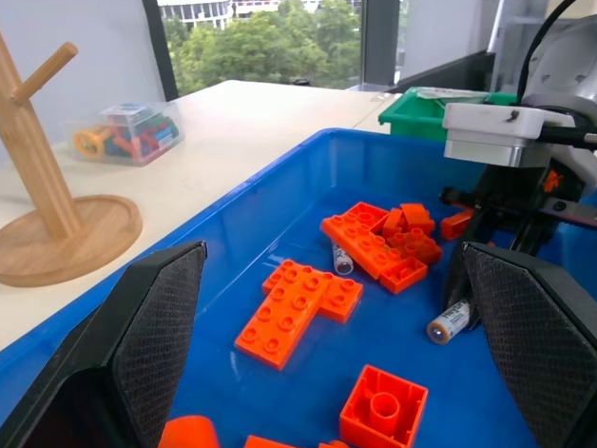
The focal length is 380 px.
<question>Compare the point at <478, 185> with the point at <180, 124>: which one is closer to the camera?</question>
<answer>the point at <478, 185></answer>
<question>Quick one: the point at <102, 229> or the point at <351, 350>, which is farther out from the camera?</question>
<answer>the point at <102, 229></answer>
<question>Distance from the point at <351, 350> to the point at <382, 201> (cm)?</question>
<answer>17.4 cm</answer>
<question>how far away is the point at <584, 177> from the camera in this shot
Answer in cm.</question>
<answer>21.7 cm</answer>
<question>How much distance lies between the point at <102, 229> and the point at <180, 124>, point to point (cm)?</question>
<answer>26.4 cm</answer>
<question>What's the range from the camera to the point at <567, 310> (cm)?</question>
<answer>6.4 cm</answer>
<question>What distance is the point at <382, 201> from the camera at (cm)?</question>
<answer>35.1 cm</answer>
